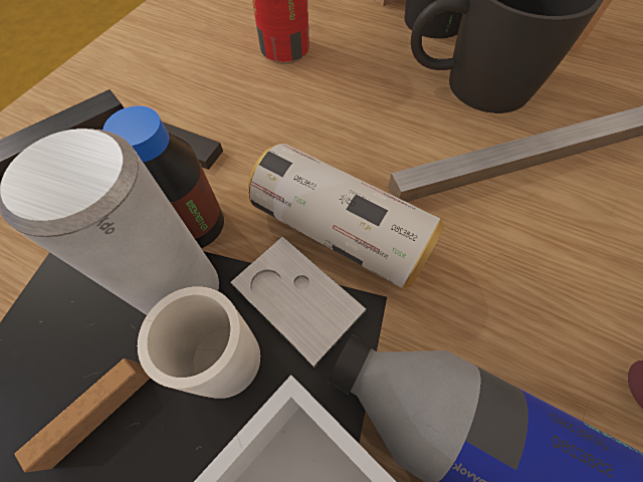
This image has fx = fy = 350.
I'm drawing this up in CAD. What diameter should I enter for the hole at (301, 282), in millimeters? about 11 mm
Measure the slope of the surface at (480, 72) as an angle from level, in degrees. about 84°
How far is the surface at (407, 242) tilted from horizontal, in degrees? about 25°
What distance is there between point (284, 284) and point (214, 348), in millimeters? about 62 mm
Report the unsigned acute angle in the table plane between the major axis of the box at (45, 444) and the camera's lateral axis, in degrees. about 47°
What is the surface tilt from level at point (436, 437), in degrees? about 27°
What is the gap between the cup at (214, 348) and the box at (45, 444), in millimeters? about 23 mm
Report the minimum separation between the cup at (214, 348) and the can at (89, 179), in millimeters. about 9 mm
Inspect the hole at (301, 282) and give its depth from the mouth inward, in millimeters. about 5 mm
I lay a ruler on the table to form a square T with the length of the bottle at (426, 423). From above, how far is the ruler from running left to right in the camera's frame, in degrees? about 60°
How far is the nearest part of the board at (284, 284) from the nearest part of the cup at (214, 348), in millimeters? about 13 mm
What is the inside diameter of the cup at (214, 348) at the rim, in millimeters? about 40 mm
